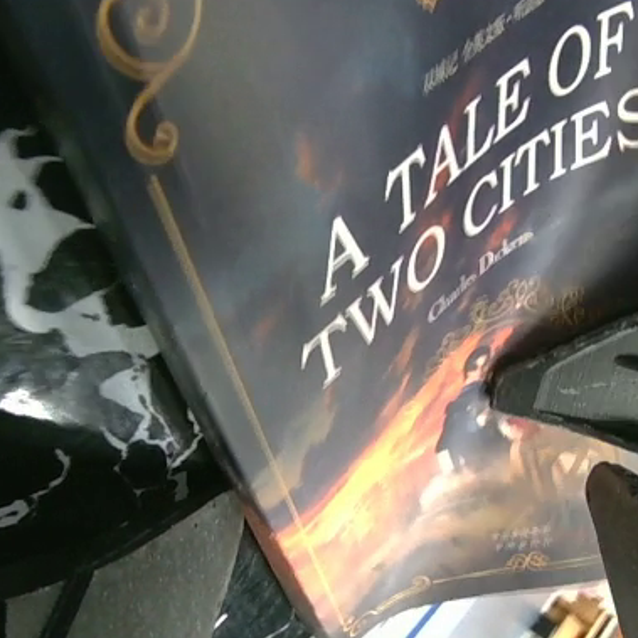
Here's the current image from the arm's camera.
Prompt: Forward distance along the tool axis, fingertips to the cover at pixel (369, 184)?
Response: Around 1.1 centimeters forward.

